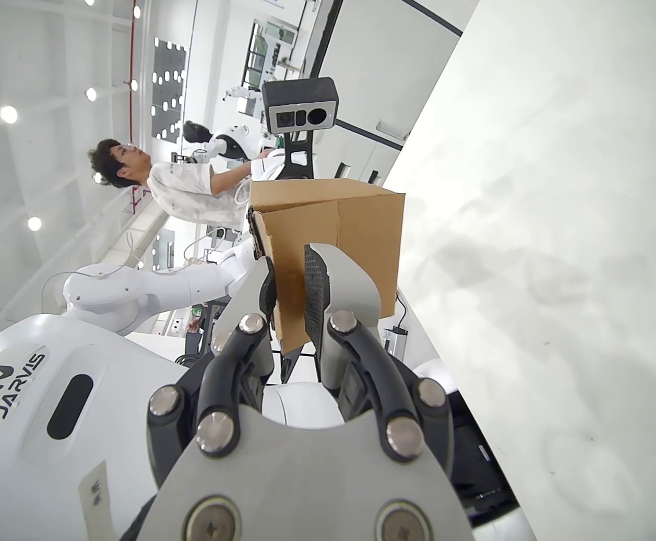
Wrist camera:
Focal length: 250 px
Pixel (x=180, y=106) sits 207.1 in from the camera.
Of pixel (x=504, y=227) and pixel (x=35, y=265), the more distant from the viewpoint is pixel (x=35, y=265).
The distance of pixel (x=356, y=526) from pixel (x=574, y=104) is about 17.7 in.
As the crow flies, pixel (x=181, y=414) to pixel (x=180, y=106) is 282.4 in.
Relative to the camera, pixel (x=356, y=526) sits at a depth of 1.8 in.
